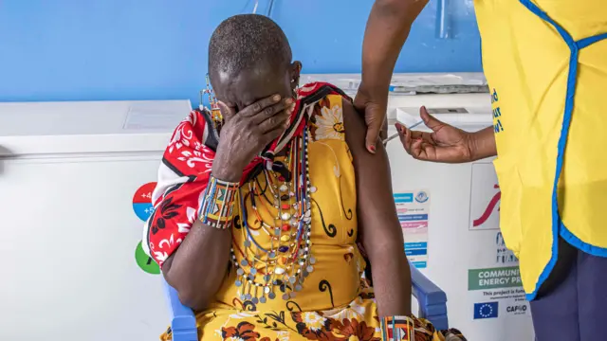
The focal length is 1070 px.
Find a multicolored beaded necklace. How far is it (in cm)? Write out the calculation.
Position in the image: (281, 234)
Endpoints: (262, 302), (303, 130)
Span in the image = sqrt((303 - 262)^2 + (302 - 130)^2) = 177 px
Actual span: about 34.6 cm
Depth = focal length * actual span / span in the image = 1070 * 34.6 / 177 = 209.2 cm
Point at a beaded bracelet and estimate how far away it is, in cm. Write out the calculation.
Position in the image: (218, 204)
Endpoints: (213, 226), (223, 181)
Span in the image = sqrt((223 - 213)^2 + (226 - 181)^2) = 46 px
Actual span: about 8.6 cm
Depth = focal length * actual span / span in the image = 1070 * 8.6 / 46 = 200.0 cm
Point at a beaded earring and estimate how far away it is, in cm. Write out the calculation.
Position in the image: (212, 105)
Endpoints: (207, 74), (219, 129)
Span in the image = sqrt((219 - 207)^2 + (129 - 74)^2) = 56 px
Actual span: about 11.0 cm
Depth = focal length * actual span / span in the image = 1070 * 11.0 / 56 = 210.2 cm
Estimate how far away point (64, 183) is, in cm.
251.5
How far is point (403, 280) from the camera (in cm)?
209.1
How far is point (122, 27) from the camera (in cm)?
283.3
